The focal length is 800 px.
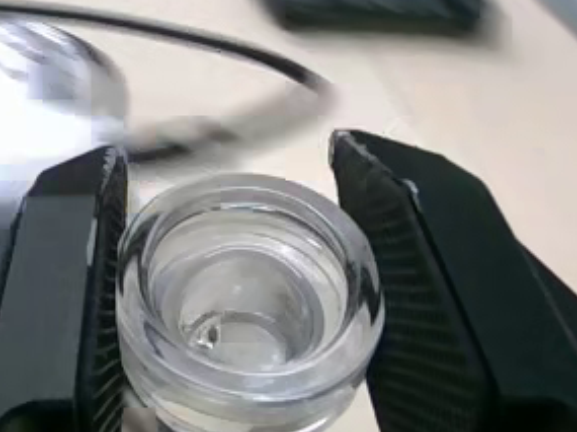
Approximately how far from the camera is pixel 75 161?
8.8 cm

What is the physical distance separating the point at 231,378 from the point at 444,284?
2.3 centimetres

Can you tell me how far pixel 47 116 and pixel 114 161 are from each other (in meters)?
0.186

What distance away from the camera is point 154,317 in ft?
0.278

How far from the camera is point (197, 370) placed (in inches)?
3.20

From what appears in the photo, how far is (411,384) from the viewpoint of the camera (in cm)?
7.8

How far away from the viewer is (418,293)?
75mm

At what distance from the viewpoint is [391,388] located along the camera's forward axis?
0.083 m

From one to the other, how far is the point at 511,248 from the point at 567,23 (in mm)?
708

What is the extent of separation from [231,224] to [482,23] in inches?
25.06

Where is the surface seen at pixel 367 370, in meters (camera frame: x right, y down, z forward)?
(0.008, 0.016, 0.091)

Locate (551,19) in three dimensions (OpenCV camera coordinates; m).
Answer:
(0.237, -0.179, 0.751)

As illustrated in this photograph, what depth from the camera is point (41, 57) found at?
10.80 inches

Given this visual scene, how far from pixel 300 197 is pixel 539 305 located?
0.031 m

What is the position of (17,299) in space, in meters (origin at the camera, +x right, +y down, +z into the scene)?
(-0.023, 0.007, 0.067)

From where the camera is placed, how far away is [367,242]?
0.089 metres

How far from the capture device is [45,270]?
6.9 cm
